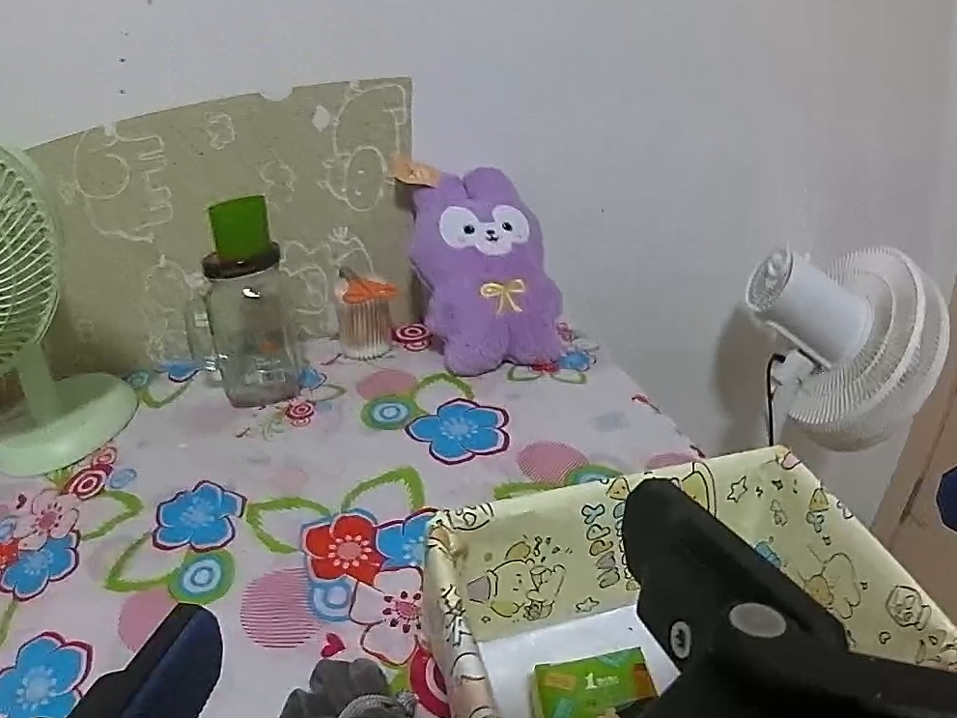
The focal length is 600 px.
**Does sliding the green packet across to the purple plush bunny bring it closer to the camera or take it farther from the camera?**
farther

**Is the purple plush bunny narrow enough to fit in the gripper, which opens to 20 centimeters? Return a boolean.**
true

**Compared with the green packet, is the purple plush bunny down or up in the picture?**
up

